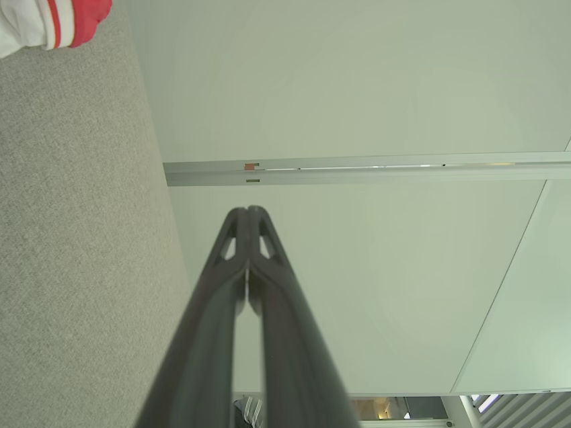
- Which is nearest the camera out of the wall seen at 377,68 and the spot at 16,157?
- Between the wall seen at 377,68 and the spot at 16,157, the one closer to the camera is the spot at 16,157.
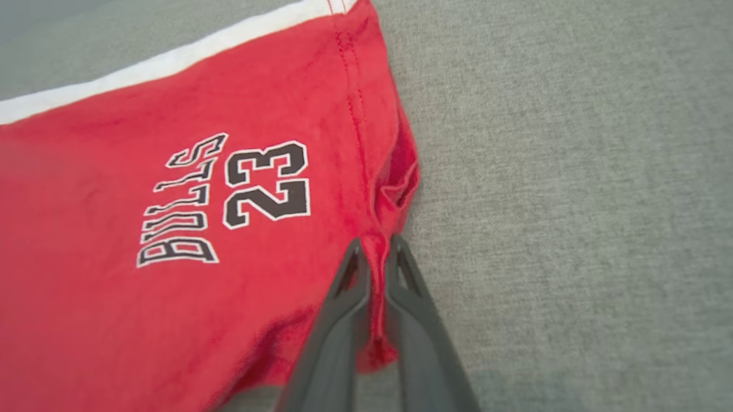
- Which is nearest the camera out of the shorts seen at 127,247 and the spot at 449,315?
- Between the shorts seen at 127,247 and the spot at 449,315, the one closer to the camera is the spot at 449,315.
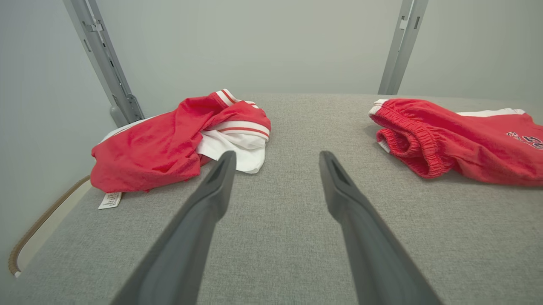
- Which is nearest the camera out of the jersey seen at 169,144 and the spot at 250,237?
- Between the jersey seen at 169,144 and the spot at 250,237, the one closer to the camera is the spot at 250,237.
